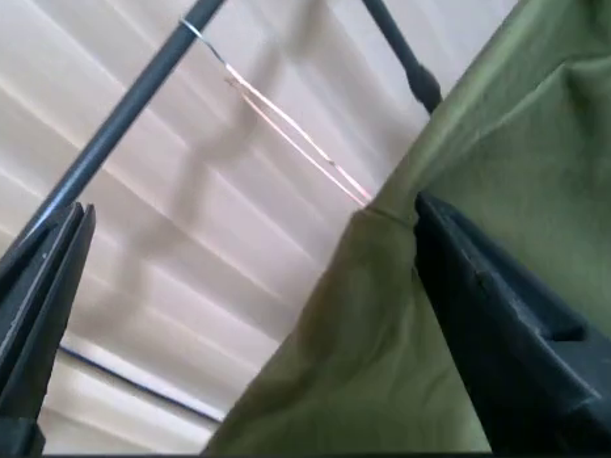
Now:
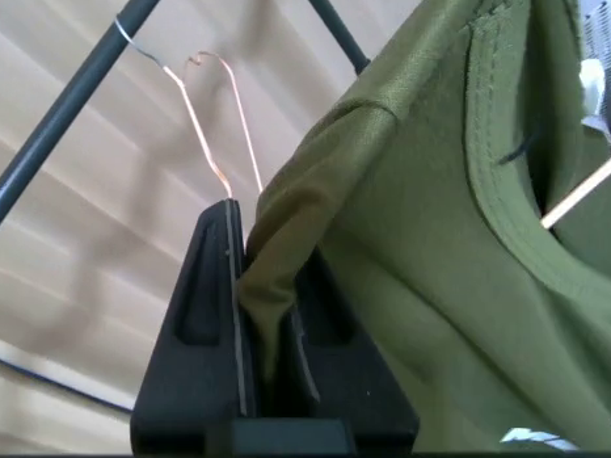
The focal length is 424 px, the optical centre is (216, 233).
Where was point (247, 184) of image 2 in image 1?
[288, 183]
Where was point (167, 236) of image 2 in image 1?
[209, 234]
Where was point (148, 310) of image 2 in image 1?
[188, 302]
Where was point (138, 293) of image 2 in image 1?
[178, 286]
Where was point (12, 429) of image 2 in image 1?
[57, 406]
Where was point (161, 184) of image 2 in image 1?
[206, 181]
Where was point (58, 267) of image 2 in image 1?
[105, 256]
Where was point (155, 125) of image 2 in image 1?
[203, 123]
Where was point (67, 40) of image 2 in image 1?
[124, 39]
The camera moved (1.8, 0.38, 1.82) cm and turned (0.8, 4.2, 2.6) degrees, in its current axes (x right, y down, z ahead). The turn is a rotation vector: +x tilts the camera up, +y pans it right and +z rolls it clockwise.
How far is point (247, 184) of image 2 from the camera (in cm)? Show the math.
Same point in image 1: (288, 183)
Lens distortion: small
Without the rotation = (288, 183) rotated by (-0.8, -4.2, -2.6) degrees = (254, 187)
Shift in x = 254 - 247 = 7 px, too small to triangulate
Estimated depth ~ 88.3 cm
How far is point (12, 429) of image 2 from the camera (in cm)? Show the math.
Same point in image 1: (57, 406)
Lens distortion: small
Without the rotation = (57, 406) rotated by (-0.8, -4.2, -2.6) degrees = (28, 426)
Shift in x = 28 - 12 = 16 px
Pixels from centre = 28 - 216 = -188 px
Depth = (focal length * move right - pixels from centre * move ahead) / shift = (424 * 1.8 - (-188) * 1.82) / 16 = (763.2 - (-342.16)) / 16 = 1105.36 / 16 = 69.1 cm
